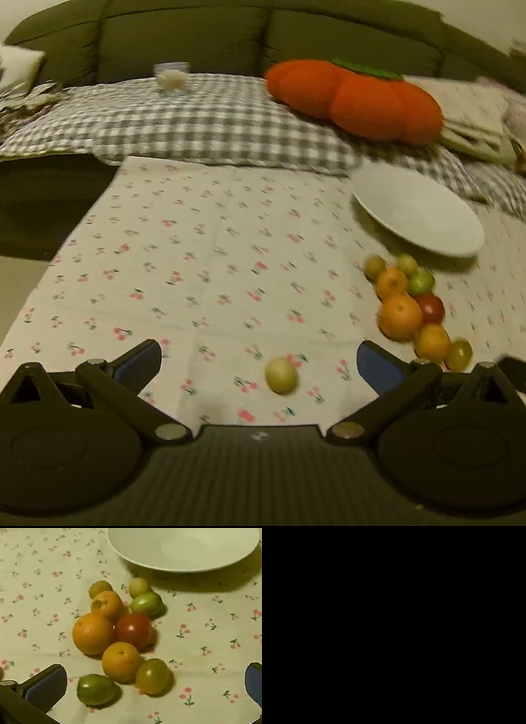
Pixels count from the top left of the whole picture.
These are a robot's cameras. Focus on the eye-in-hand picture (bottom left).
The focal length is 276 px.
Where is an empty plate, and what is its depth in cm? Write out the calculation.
Position in the image: (184, 535)
Opposite edges: (106, 535), (259, 535)
Size in pixels = 259 − 106 = 153 px
True size ≈ 20.6 cm
Distance = focal length × true size / size in pixels = 276 × 20.6 / 153 = 37.2 cm
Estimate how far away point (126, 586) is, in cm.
33.4
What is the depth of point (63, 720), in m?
0.211
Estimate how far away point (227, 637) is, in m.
0.267
